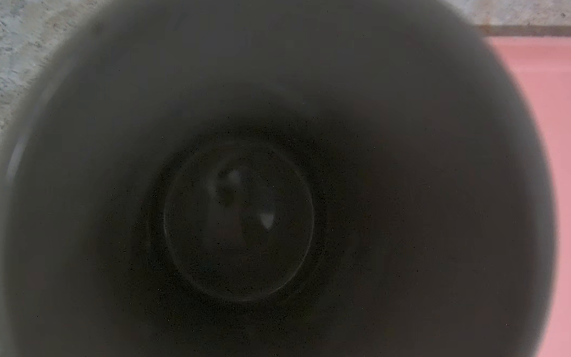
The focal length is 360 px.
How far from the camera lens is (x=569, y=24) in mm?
189

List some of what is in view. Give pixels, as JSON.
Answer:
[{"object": "dark grey mug", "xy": [267, 245]}]

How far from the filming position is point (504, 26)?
18.4 cm

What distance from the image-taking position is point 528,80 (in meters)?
0.178

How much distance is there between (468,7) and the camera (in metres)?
0.181

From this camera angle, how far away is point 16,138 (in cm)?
4.8

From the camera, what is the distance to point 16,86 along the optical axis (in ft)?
0.483

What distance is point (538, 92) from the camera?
179mm
